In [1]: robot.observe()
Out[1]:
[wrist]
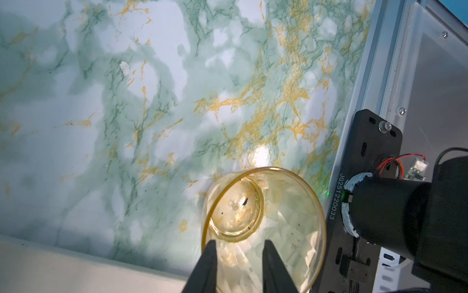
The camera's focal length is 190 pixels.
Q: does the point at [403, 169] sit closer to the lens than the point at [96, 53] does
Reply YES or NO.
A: NO.
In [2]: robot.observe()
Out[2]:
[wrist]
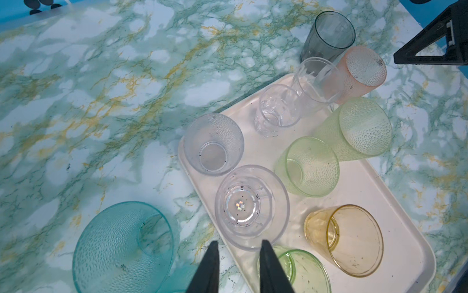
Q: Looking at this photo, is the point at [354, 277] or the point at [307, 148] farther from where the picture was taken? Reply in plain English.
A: The point at [354, 277] is deeper.
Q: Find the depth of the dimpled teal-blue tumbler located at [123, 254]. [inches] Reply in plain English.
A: Depth: 9.3 inches.
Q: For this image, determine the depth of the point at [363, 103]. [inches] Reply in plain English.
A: About 10.0 inches.
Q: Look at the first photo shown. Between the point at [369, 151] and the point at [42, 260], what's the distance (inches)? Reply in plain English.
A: ~11.9 inches
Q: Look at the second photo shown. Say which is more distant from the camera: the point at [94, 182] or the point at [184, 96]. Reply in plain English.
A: I think the point at [184, 96].
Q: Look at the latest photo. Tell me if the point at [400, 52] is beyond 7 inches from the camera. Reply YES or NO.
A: YES.
